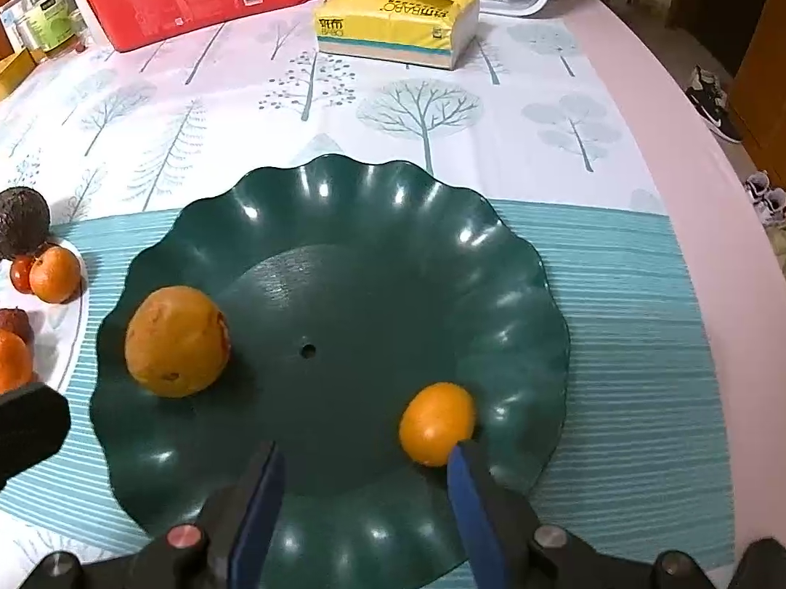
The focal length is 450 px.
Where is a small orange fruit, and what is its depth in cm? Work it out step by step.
Location: (438, 417)
Edge pixels: (407, 453), (467, 391)
Size in the image = sqrt((467 - 407)^2 + (453 - 391)^2) = 86 px
Physical size: about 3.6 cm
Depth = focal length * physical size / size in the image = 450 * 3.6 / 86 = 18.8 cm
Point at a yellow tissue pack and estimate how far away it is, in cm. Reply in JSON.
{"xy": [390, 14], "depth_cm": 30.6}
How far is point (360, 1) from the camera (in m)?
0.31
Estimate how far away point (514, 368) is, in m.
0.20
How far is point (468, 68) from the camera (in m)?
0.34
